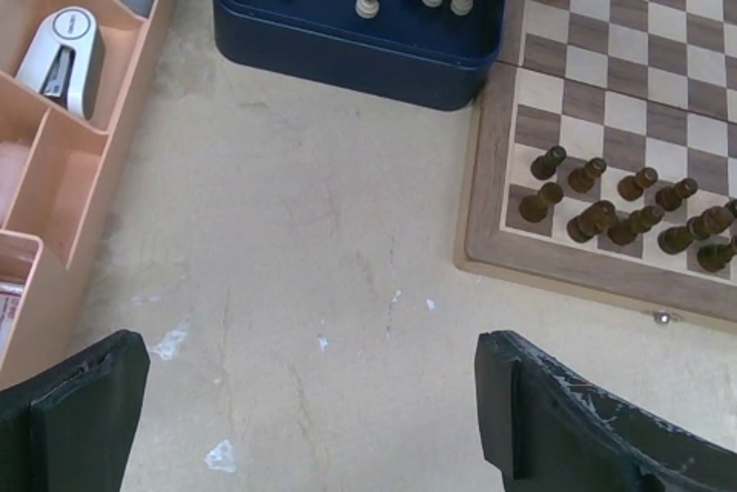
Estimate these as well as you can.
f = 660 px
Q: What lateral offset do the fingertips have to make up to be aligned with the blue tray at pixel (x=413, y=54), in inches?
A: right: 1.8 inches
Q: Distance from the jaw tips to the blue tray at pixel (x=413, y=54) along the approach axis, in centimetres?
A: 27.4 centimetres
